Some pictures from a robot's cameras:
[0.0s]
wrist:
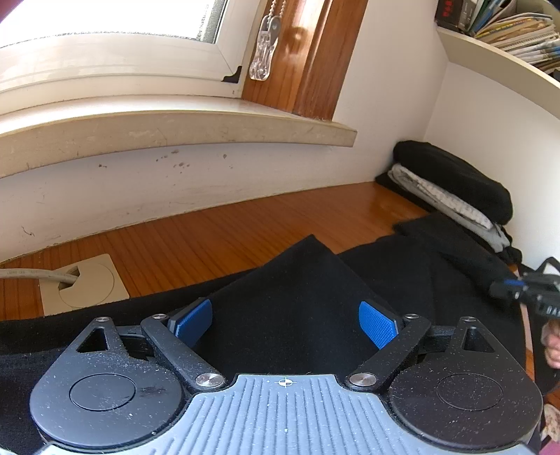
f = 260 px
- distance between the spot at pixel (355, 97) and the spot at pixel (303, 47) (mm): 156
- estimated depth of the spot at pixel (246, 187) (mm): 321
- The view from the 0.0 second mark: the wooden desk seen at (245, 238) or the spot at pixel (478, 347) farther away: wooden desk seen at (245, 238)
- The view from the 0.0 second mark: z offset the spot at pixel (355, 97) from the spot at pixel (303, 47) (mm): 125
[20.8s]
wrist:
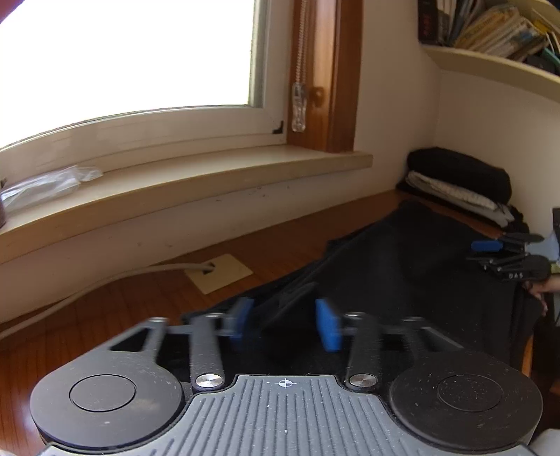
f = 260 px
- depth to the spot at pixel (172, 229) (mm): 305
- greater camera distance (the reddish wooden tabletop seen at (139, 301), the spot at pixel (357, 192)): spot at pixel (357, 192)
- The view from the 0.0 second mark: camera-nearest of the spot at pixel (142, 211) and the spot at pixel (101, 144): spot at pixel (101, 144)
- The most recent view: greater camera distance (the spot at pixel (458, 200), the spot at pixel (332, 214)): spot at pixel (458, 200)
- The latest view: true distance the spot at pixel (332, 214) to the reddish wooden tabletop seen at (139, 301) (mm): 373
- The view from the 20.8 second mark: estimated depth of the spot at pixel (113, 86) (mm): 269
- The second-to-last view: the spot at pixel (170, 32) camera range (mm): 227
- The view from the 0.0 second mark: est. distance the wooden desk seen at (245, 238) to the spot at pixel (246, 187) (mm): 87
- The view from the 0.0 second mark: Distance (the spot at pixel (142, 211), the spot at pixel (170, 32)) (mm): 225
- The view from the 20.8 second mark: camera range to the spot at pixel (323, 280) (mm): 270
